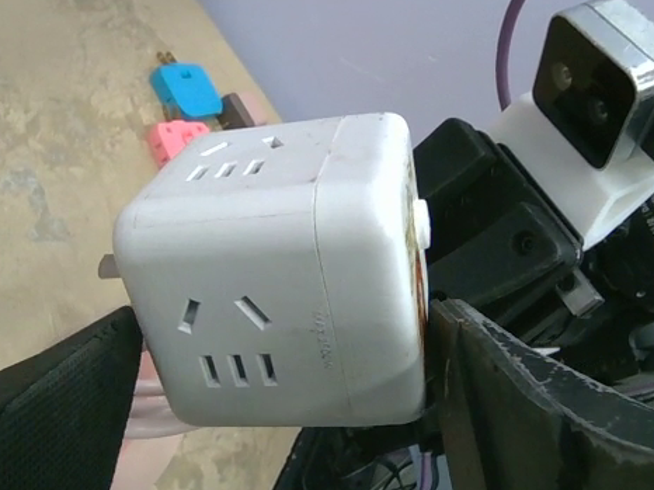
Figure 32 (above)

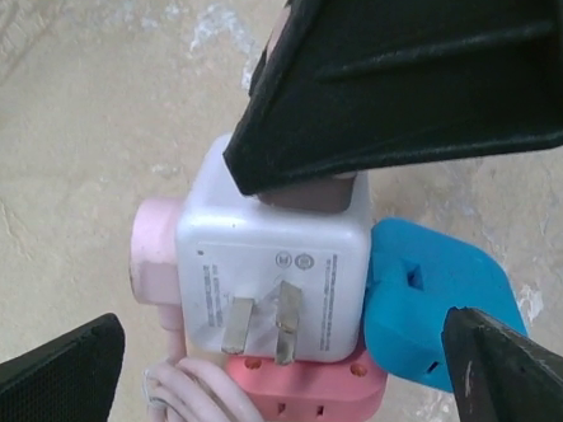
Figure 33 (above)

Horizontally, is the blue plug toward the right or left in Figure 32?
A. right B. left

B

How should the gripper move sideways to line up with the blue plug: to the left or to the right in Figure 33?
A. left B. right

B

